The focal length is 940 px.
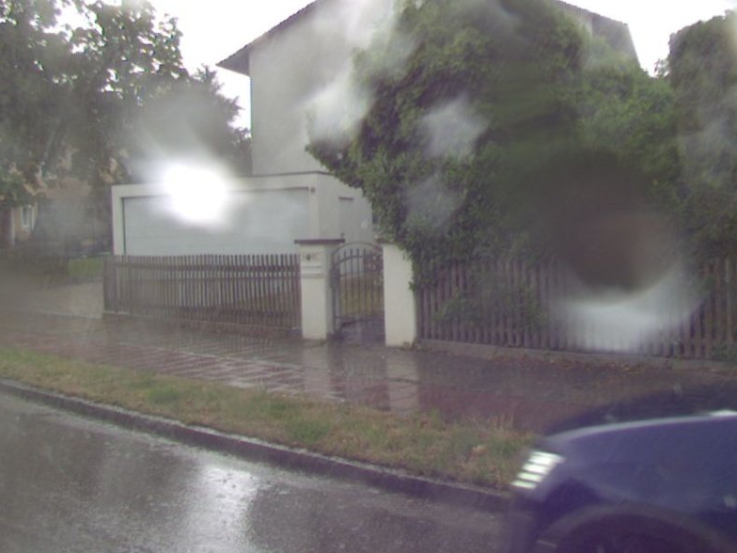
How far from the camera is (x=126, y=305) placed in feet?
53.6

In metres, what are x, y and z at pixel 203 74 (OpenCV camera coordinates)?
(-12.43, -14.83, 70.77)

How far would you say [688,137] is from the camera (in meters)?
8.95

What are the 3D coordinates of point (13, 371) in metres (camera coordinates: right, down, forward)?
(-4.22, 1.10, 11.32)

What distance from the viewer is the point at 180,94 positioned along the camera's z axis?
31.5m

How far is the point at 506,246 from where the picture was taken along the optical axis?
10.4m

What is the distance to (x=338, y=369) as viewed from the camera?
34.2 feet

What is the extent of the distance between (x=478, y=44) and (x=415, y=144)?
56.0 inches

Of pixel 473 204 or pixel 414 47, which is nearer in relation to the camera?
pixel 473 204

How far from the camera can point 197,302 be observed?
14658 millimetres

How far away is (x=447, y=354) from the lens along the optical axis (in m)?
11.0

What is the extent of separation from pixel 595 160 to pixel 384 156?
9.65 ft

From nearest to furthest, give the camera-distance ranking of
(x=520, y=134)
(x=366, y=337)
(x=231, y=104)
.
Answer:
(x=520, y=134), (x=366, y=337), (x=231, y=104)

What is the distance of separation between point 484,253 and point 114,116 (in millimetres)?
22554

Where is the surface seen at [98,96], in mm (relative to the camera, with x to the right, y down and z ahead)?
(-7689, -4979, 26771)

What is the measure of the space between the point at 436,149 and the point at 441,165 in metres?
0.36

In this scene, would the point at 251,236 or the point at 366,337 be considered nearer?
the point at 366,337

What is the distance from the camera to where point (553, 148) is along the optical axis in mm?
10330

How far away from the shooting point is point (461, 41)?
10679mm

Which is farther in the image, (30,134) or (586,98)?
(30,134)

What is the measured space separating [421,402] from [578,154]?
3476mm

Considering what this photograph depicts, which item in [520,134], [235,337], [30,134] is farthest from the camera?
[30,134]

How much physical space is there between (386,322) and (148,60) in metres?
18.9
